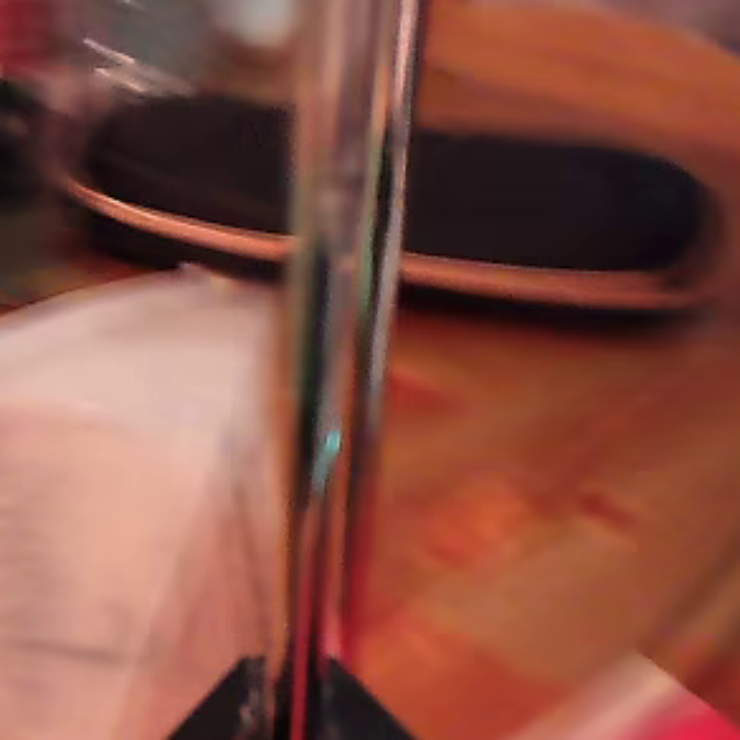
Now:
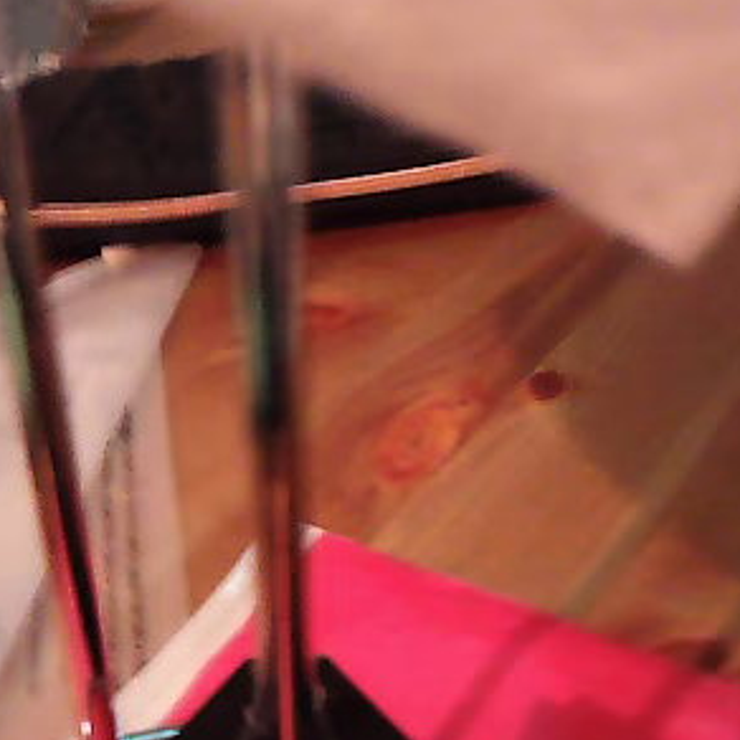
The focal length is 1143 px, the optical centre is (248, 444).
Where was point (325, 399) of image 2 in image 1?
[385, 475]
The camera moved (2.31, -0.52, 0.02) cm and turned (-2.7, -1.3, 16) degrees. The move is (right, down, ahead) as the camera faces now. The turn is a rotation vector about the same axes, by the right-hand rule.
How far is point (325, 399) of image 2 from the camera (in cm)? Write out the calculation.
Same point in image 1: (385, 475)
Lens distortion: small
Corrected for the turn = (385, 475) rotated by (2.7, 1.3, -16) degrees = (407, 379)
Disparity in x = 407 - 325 = 82 px
Pixels from centre = 407 - 248 = 159 px
Depth = (focal length × move right - pixels from centre × move ahead) / disparity = (1143 × 2.31 - 159 × 0.02) / 82 = (2640.33 - 3.18) / 82 = 2637.15 / 82 = 32.2 cm
